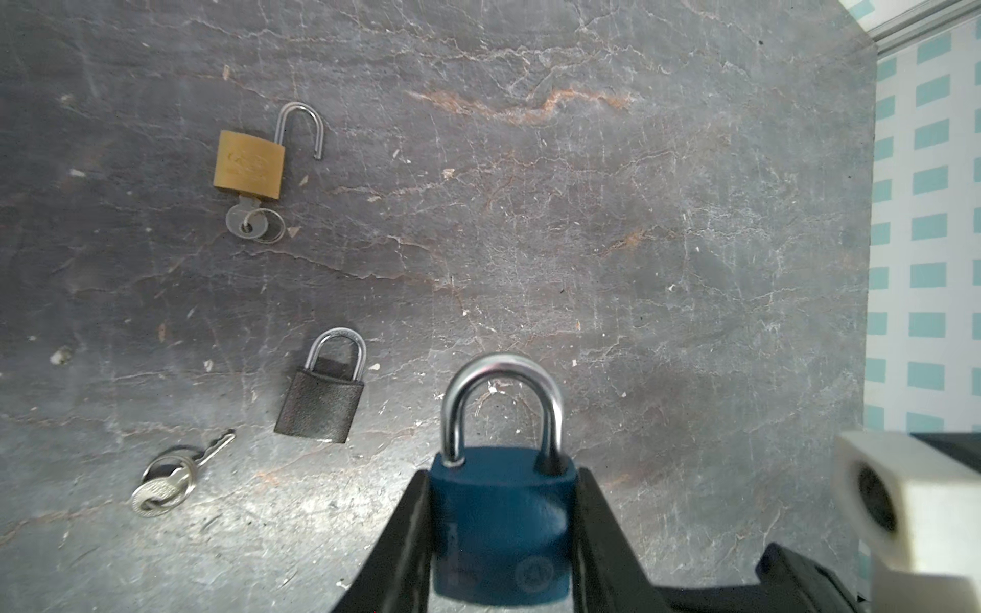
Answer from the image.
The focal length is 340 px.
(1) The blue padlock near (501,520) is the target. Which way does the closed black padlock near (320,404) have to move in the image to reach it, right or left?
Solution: Right
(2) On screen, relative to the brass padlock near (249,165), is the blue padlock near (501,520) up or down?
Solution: Down
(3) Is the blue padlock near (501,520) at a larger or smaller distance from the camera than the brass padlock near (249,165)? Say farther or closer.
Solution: Closer
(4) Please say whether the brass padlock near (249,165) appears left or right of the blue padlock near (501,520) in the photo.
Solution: Left
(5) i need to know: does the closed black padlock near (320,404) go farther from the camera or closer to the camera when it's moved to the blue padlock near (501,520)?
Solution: Closer
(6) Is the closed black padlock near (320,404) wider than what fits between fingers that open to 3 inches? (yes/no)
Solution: No
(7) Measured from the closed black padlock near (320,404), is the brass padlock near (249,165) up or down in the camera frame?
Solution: Up
